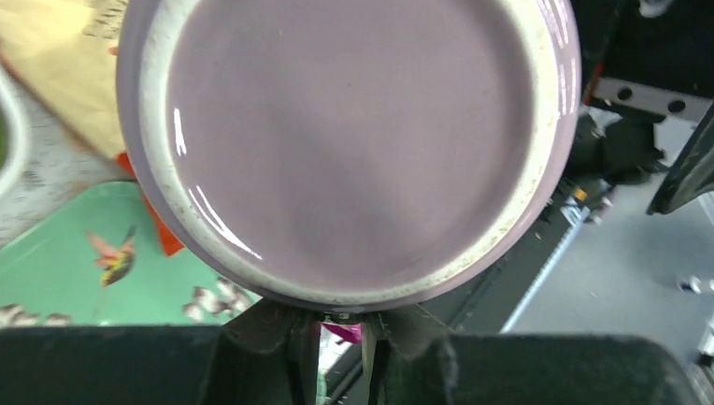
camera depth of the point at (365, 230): 8.8 cm
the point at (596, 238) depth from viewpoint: 64.6 cm
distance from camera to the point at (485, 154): 8.6 cm
